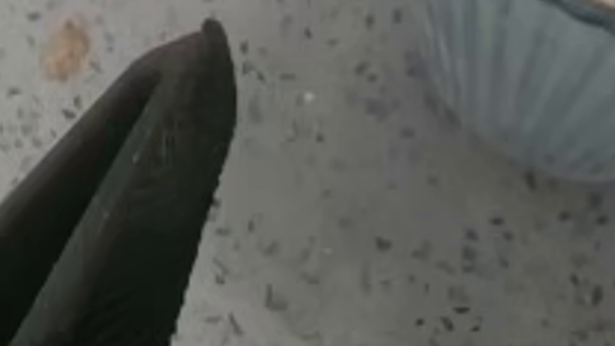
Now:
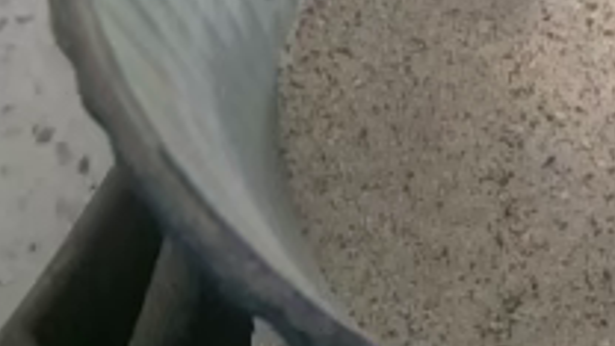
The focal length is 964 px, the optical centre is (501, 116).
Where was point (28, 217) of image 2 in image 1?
out of view
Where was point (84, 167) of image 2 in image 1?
out of view
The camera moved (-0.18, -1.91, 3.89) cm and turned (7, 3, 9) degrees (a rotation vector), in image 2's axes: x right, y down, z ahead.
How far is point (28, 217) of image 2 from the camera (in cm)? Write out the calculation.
Match in image 1: out of view, so can't triangulate
Depth by eye ≈ 15.7 cm
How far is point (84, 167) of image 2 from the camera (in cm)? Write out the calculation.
Match in image 1: out of view, so can't triangulate
Depth by eye ≈ 16.1 cm
